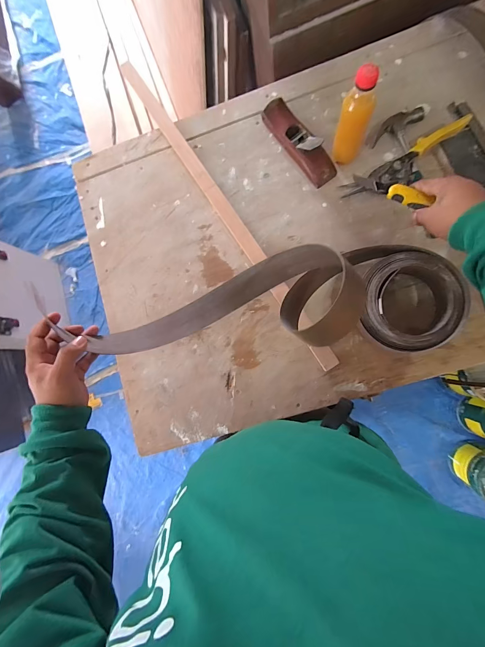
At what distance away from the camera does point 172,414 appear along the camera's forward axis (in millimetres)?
600

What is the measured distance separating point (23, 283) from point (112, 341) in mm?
1081

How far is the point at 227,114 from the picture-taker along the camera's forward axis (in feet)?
2.12

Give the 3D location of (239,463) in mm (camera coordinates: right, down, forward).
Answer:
(-3, 142, 308)

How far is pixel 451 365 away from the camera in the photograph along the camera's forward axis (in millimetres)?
534

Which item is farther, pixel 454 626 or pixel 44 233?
pixel 44 233

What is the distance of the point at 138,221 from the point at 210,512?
0.58m

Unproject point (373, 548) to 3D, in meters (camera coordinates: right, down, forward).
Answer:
(0.079, 0.135, 0.183)

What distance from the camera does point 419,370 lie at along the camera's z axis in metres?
0.54

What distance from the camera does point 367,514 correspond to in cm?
21.0

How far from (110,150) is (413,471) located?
56.74 inches

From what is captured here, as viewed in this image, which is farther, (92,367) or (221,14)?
(92,367)

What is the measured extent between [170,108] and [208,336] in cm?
139.7

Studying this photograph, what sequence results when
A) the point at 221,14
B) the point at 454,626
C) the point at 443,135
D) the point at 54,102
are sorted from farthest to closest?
the point at 54,102, the point at 221,14, the point at 443,135, the point at 454,626

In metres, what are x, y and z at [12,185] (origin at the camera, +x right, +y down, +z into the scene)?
(-1.175, -0.704, 1.555)

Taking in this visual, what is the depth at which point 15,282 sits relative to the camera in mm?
1232

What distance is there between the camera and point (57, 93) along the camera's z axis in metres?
1.58

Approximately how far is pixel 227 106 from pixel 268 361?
21.39 inches

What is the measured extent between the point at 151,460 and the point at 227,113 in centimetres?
135.7

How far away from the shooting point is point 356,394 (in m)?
0.56

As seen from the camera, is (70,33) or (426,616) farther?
(70,33)

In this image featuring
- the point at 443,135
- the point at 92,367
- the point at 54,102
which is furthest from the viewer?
the point at 54,102

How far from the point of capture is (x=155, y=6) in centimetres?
117.7
